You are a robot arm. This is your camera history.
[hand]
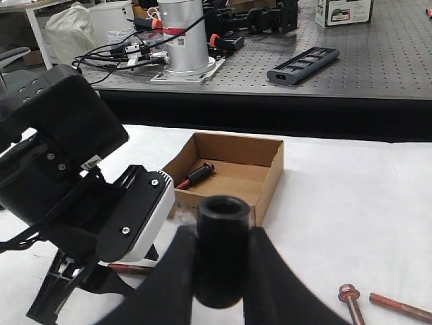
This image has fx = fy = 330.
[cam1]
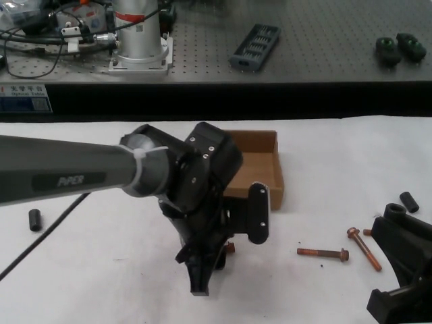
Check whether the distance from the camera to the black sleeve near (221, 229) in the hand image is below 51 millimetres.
no

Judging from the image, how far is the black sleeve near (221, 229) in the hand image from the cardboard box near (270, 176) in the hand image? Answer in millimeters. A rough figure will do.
~341 millimetres

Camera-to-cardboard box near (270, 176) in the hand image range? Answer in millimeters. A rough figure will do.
~433 millimetres

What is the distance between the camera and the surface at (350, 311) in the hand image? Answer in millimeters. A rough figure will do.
~305 millimetres

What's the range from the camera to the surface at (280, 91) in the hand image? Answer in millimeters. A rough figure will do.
~630 millimetres

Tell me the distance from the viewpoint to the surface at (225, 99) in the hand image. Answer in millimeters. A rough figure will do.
~661 millimetres

